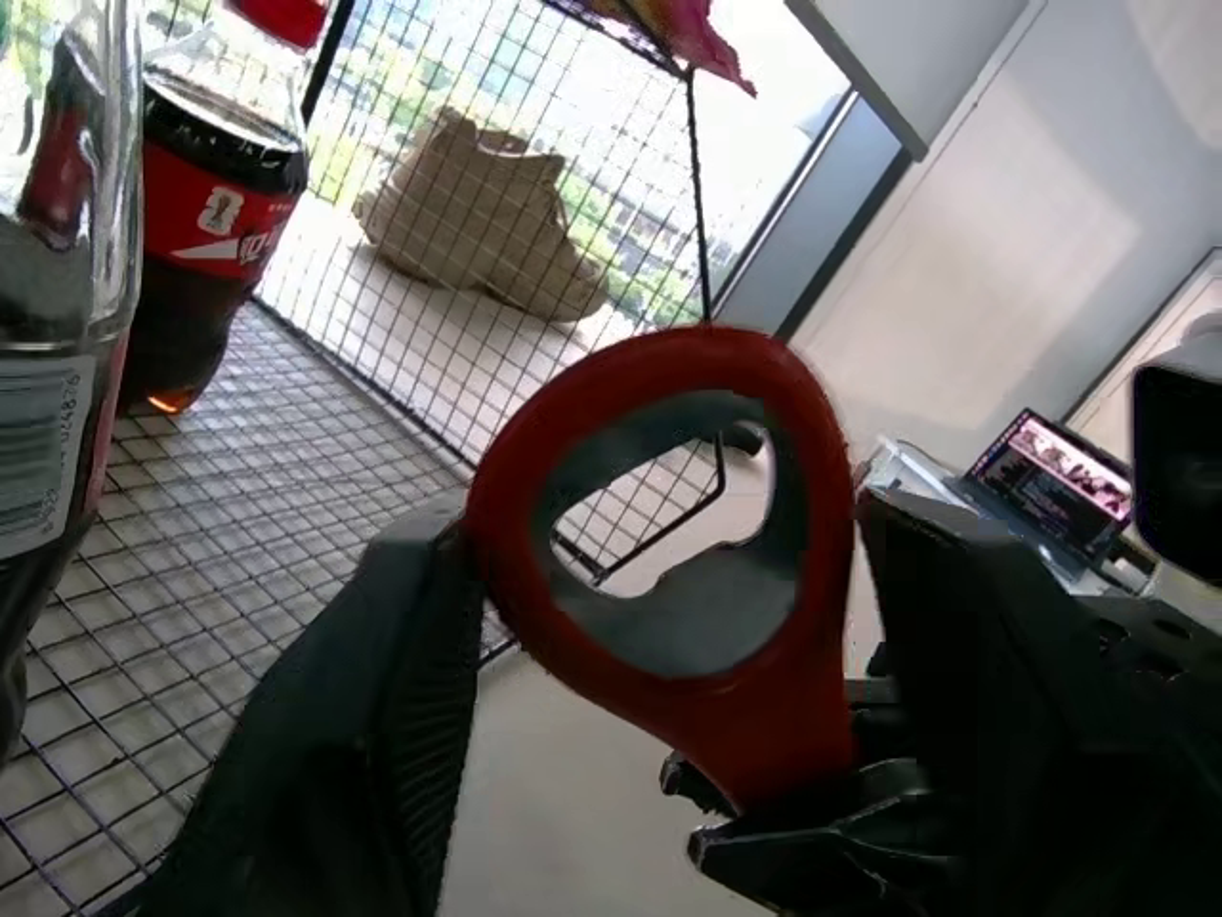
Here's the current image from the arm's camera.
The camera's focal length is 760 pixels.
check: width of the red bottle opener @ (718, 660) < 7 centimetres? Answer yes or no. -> Yes
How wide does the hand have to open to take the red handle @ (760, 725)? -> 4 centimetres
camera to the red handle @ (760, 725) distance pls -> 9 centimetres
